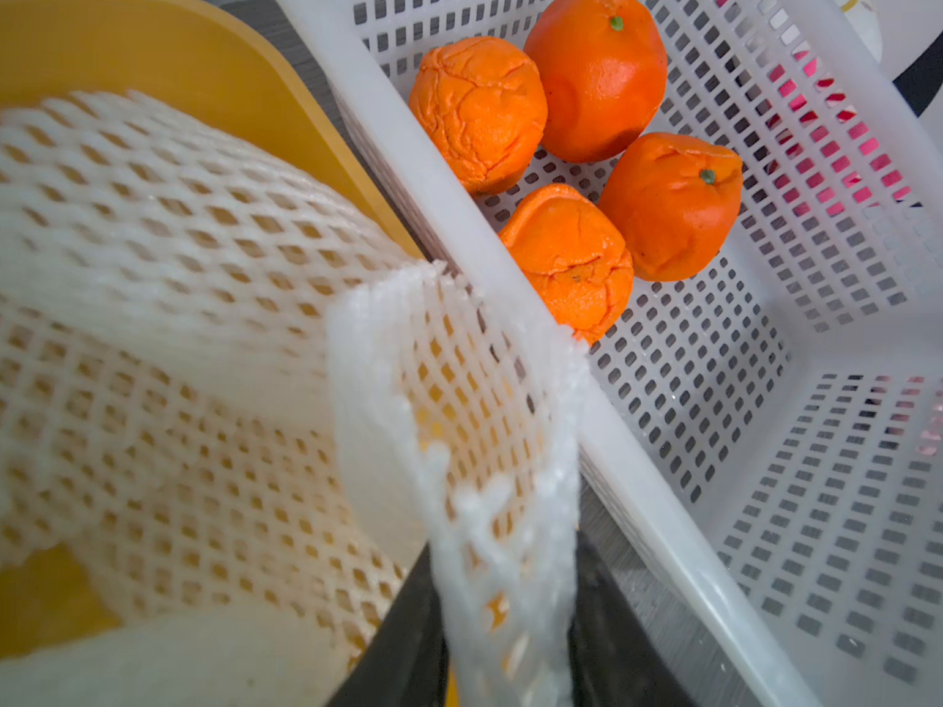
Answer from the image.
[request] fingers -> the yellow tub at (63, 36): lateral, vertical, depth in m? A rough figure will do.
[reply] 0.12 left, 0.10 up, 0.07 forward
